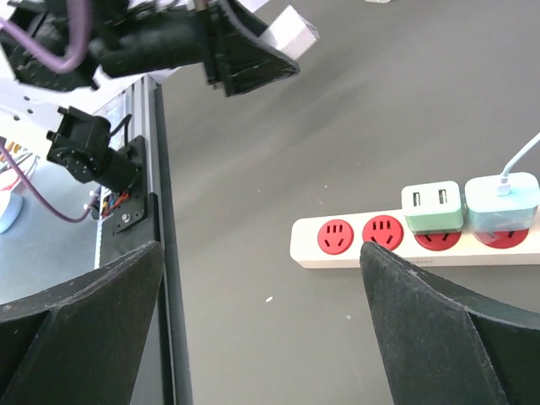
Would the teal charger @ (492,213) get closer to the centre if the camera's view shifted right? yes
Someone facing the camera is told to glance toward the white plug @ (432,207). With 12 o'clock straight ahead, should they glance nearer 9 o'clock or 3 o'clock? 9 o'clock
If the teal charger @ (492,213) were reflected across the gripper in the camera view, which side of the gripper would it end up on, left or right? left
